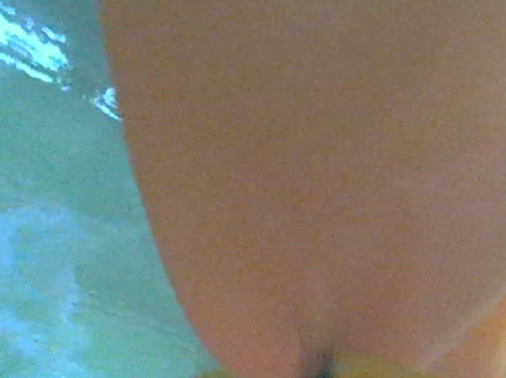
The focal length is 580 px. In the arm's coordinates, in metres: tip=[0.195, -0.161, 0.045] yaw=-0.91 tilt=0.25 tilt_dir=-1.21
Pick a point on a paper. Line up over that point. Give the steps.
Paper: at (363, 106)
Spot straight below the gripper: (277, 231)
Error right in the image: about 0.017 m
Error up in the image: about 0.026 m
Image right, in the arm's axes = (cos(yaw), sin(yaw)) = (cos(-0.91), sin(-0.91)) = (0.614, -0.790)
Image up, in the arm's axes = (-sin(yaw), cos(yaw)) = (0.790, 0.614)
Move = error right * image right + error up * image up = 0.017 * (0.614, -0.790) + 0.026 * (0.790, 0.614) = (0.031, 0.003) m
Goal = tip + move = (0.195, -0.161) + (0.031, 0.003) = (0.226, -0.158) m
Distance to move = sqrt(0.031^2 + 0.003^2) = 0.031 m
Lined up before moving (within 0.02 m)? 0.031 >= 0.02, so no
